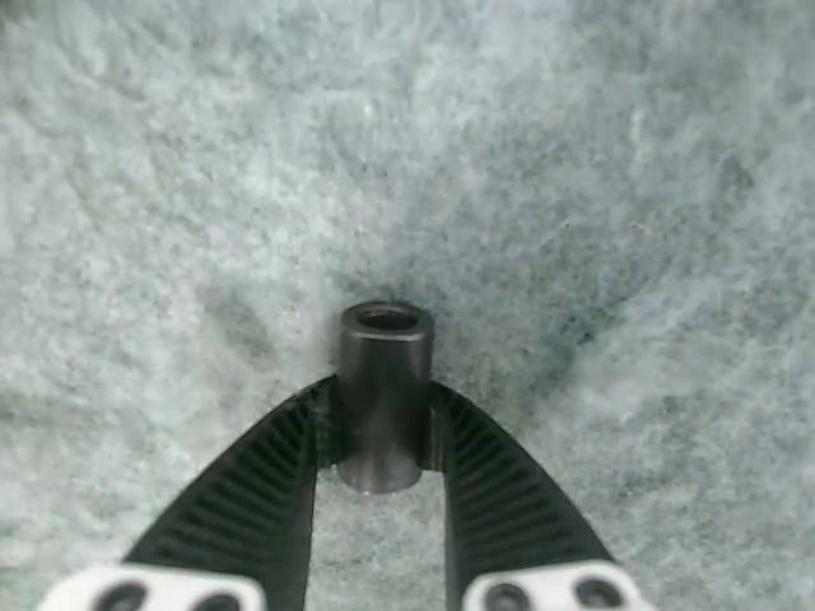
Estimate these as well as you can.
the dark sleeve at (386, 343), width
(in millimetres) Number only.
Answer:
16
